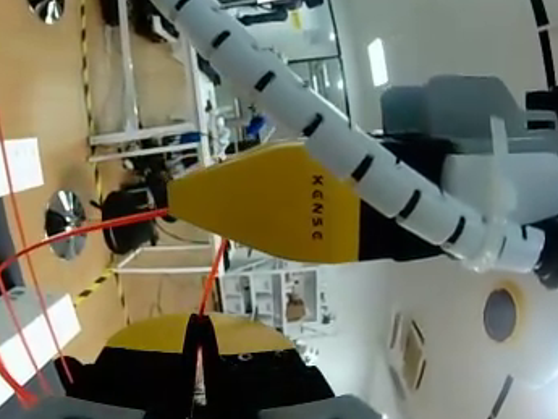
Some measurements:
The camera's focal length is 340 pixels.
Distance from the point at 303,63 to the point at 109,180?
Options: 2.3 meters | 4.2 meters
4.2 meters
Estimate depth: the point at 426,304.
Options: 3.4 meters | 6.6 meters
3.4 meters
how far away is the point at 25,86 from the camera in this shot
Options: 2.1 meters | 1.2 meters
1.2 meters
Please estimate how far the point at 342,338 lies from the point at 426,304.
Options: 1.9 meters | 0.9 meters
1.9 meters
